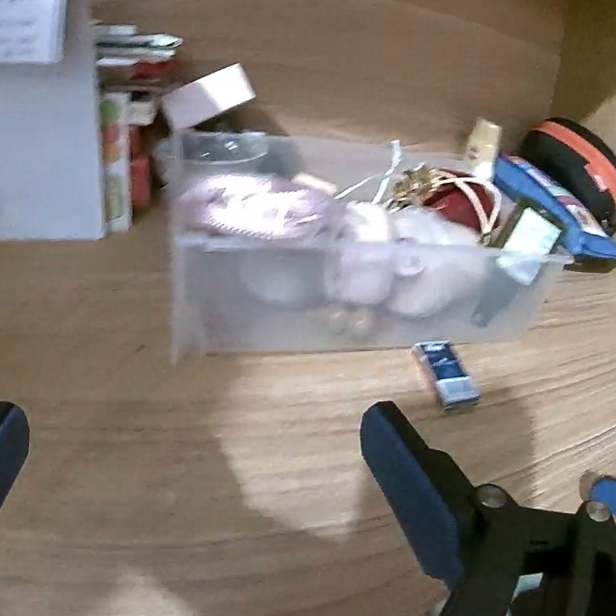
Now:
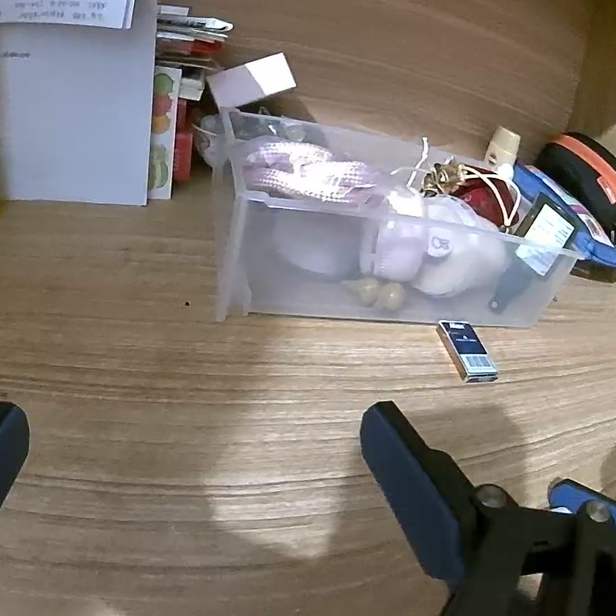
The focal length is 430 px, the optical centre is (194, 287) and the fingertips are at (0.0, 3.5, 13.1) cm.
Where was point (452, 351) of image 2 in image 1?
[429, 376]
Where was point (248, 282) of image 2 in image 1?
[203, 321]
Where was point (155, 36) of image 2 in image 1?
[95, 64]
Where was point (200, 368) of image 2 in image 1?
[153, 420]
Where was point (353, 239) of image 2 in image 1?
[313, 268]
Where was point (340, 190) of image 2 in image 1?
[286, 224]
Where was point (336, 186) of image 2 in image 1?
[281, 221]
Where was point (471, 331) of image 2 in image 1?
[450, 352]
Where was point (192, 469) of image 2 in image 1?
[144, 529]
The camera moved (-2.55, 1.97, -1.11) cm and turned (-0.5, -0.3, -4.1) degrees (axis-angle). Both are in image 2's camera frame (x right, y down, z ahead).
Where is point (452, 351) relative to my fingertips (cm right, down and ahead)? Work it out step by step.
Same point in image 1: (429, 376)
Lens distortion: too large to triangulate
Depth by eye ≈ 22.6 cm
Right of the camera ≈ 15.7 cm
Down from the camera ≈ 3.9 cm
Offset = (right, down, depth) - fingertips = (15.7, 3.9, 22.6) - (0.0, 3.5, 13.1) = (15.7, 0.4, 9.5) cm
Would closing now pinch that exact spot? no
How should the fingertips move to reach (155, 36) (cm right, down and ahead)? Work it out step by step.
Same point in image 1: (95, 64)
Lens distortion: too large to triangulate
Depth by eye ≈ 25.6 cm
Right of the camera ≈ -2.7 cm
Down from the camera ≈ -17.1 cm
Offset = (right, down, depth) - fingertips = (-2.7, -17.1, 25.6) - (0.0, 3.5, 13.1) = (-2.7, -20.6, 12.5) cm
Would closing now pinch that exact spot? no
